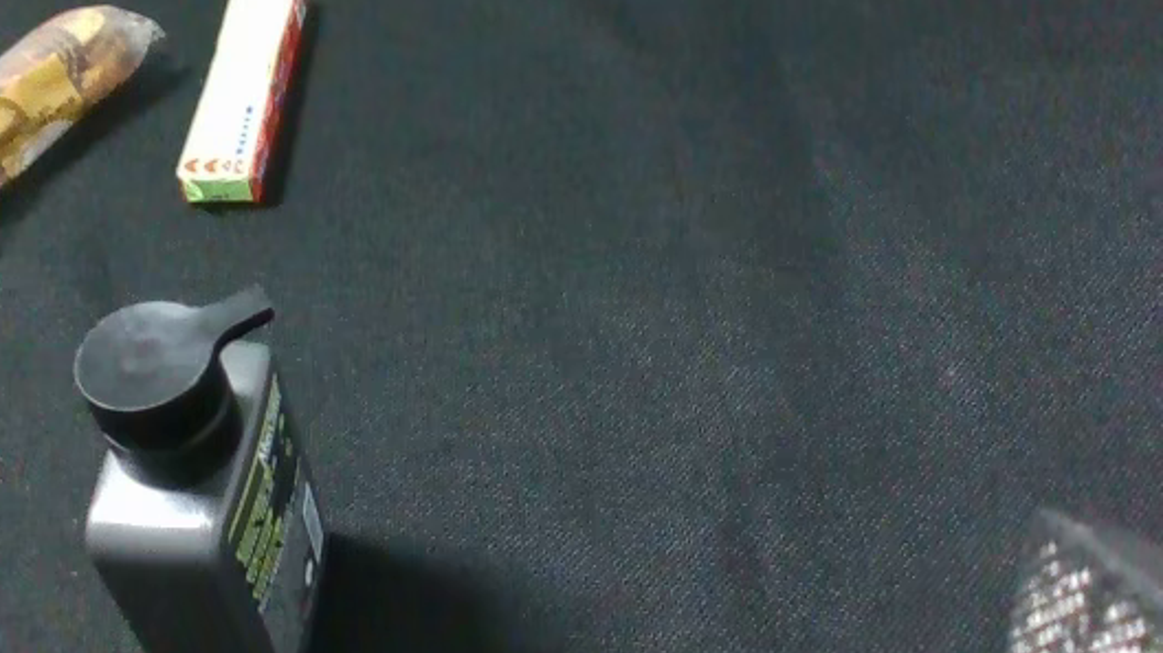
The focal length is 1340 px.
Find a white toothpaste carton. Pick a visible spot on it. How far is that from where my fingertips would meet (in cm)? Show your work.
Where the fingertips would meet: at (491, 606), depth ≈ 12.0 cm
White toothpaste carton: at (231, 135), depth ≈ 53.2 cm
Ahead = object depth - fingertip depth = 53.2 - 12.0 = 41.2 cm
Right of the fingertips ≈ -9.5 cm
Down from the fingertips ≈ -8.5 cm
Total distance = √(ahead² + right² + down²) = √(41.2² + (-9.5)² + (-8.5)²) = 43.1 cm
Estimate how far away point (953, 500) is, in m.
0.422
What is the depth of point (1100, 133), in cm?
52.5
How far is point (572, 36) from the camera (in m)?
0.585
